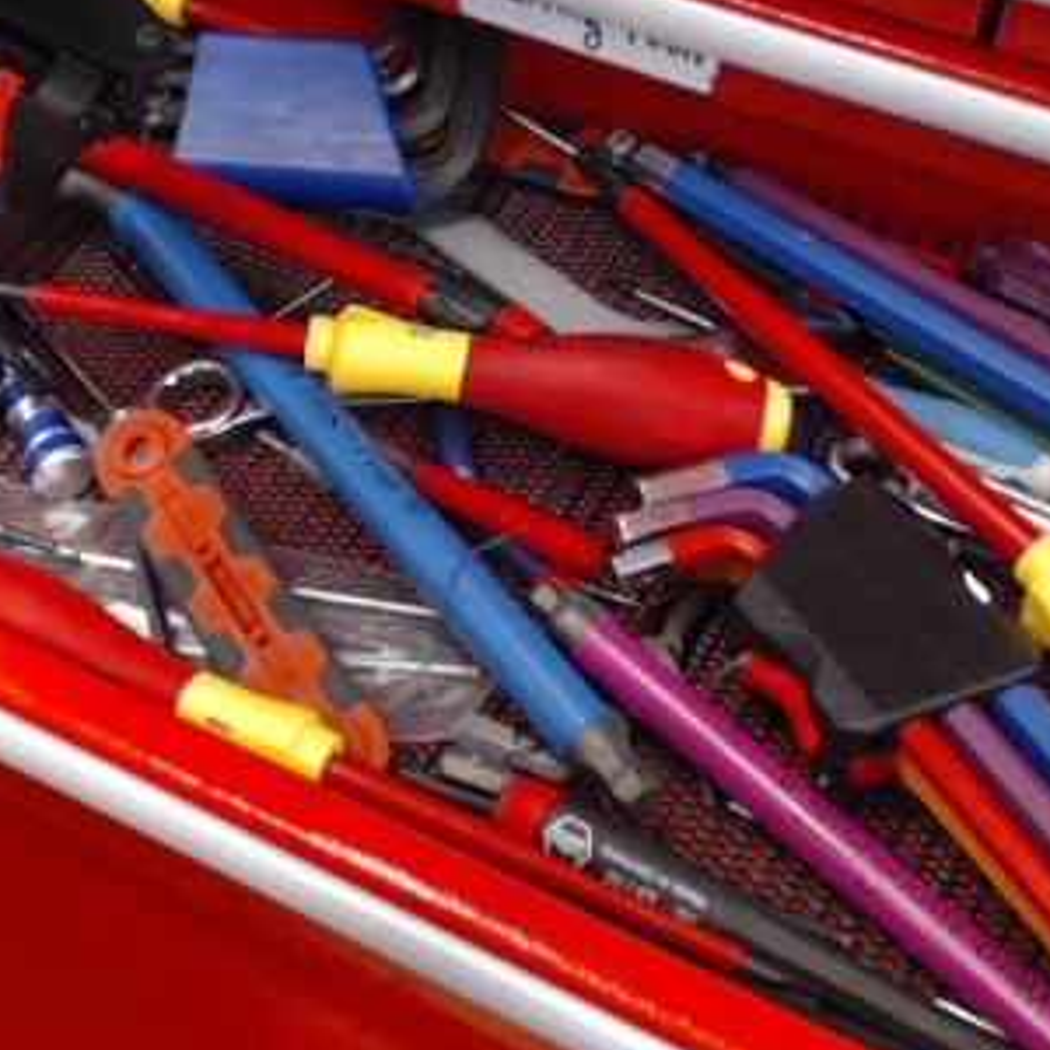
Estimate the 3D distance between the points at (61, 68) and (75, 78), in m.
0.004
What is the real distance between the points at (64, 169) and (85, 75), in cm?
2.7
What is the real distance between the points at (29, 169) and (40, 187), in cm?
0.6
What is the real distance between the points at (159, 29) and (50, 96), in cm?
2.7
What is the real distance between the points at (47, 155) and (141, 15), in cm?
4.0
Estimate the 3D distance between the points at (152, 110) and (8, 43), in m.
0.033
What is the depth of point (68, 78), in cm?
43.7
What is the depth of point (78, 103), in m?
0.435
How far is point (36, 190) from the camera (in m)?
0.466
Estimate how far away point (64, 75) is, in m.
0.437
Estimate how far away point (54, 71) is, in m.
0.437
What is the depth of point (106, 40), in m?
0.426
